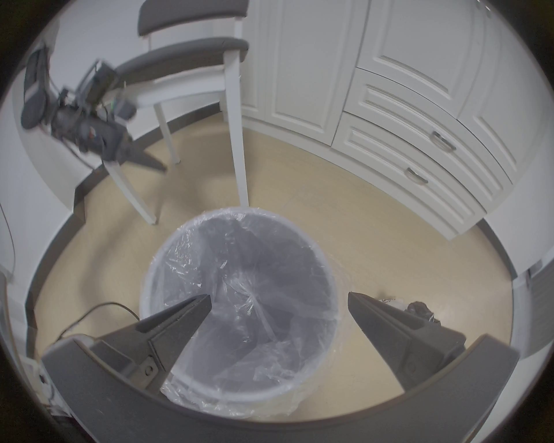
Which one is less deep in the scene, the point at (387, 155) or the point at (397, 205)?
The point at (387, 155).

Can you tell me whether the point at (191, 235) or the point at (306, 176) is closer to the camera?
The point at (191, 235).

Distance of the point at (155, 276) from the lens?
14.3 cm.

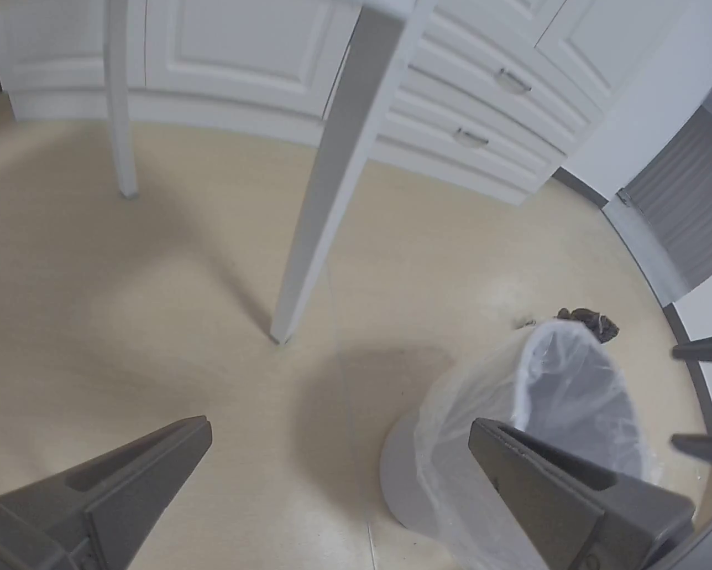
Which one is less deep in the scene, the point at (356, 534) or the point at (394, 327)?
The point at (356, 534).

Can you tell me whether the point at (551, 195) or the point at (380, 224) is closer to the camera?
The point at (380, 224).

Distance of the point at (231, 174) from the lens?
51.6 cm.

